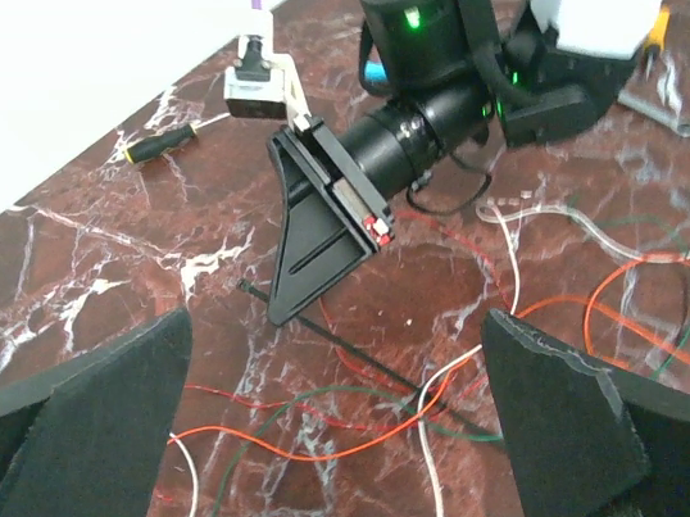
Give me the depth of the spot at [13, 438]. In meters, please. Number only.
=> 0.067
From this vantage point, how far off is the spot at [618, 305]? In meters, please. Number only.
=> 0.366
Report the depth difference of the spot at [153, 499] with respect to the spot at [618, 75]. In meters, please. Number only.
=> 0.062
